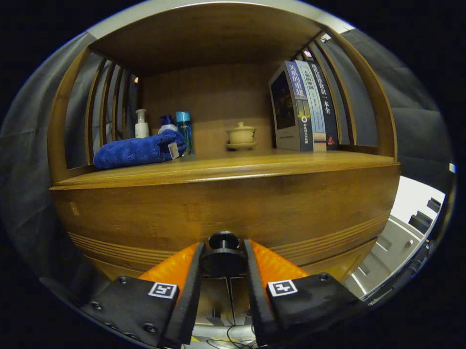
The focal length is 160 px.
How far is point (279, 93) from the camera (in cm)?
33.7
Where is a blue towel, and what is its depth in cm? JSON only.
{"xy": [132, 151], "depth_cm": 24.4}
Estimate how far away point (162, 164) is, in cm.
23.6
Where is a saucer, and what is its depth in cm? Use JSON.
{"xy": [240, 146], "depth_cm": 40.4}
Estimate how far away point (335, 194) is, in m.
0.138
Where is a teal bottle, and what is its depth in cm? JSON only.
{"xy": [183, 120], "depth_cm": 41.0}
